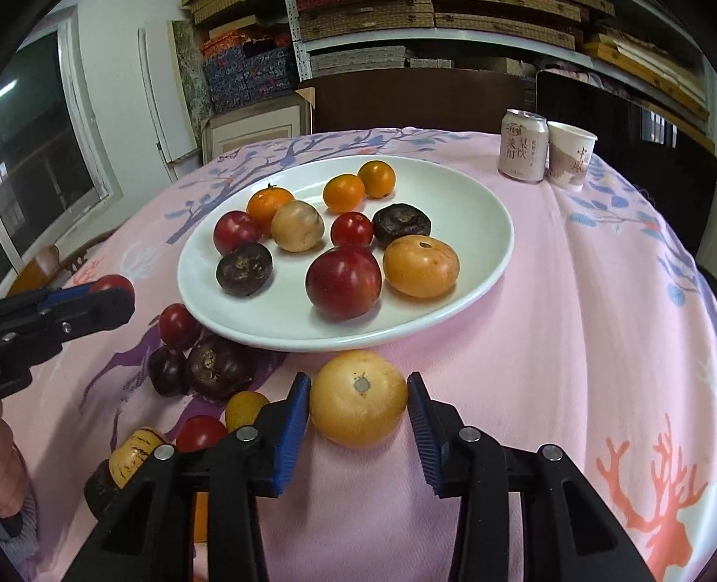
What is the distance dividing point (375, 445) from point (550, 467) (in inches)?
2.84

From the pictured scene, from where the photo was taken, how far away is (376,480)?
0.106 meters

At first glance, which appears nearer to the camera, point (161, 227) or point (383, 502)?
point (383, 502)

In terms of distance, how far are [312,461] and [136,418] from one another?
5.11 inches

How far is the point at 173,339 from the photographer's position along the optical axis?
0.533 feet

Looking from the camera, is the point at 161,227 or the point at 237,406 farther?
the point at 161,227

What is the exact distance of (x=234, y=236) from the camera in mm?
199

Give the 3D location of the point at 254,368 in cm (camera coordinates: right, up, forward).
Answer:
(-6.0, -4.4, 15.3)

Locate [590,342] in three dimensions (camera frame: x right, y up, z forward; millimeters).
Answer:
(144, -29, 133)

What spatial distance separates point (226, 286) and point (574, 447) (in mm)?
226

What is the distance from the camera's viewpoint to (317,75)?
0.970 m

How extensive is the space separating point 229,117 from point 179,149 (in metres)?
0.313

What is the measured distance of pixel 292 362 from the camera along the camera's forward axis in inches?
6.18

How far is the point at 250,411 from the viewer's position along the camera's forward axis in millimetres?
112

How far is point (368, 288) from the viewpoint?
5.61 inches

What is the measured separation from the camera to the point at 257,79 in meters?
1.061

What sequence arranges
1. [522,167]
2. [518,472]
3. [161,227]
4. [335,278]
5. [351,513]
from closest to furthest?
[518,472], [351,513], [335,278], [522,167], [161,227]

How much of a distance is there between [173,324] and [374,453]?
15.0 centimetres

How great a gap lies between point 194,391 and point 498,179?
0.385 m

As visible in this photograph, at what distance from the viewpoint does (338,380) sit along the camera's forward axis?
110mm

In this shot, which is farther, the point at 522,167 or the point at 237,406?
the point at 522,167

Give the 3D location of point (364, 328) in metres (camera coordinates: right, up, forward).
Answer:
(0.003, -0.021, 0.157)

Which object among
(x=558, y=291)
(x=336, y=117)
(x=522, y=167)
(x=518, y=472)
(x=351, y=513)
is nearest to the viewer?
(x=518, y=472)
